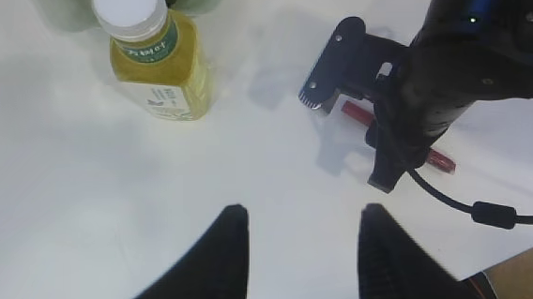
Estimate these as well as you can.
fingertip-to-bottle at (157, 59) lateral offset	left: 100mm
jaw tips to the bottle at (157, 59) forward along the approach axis	211mm
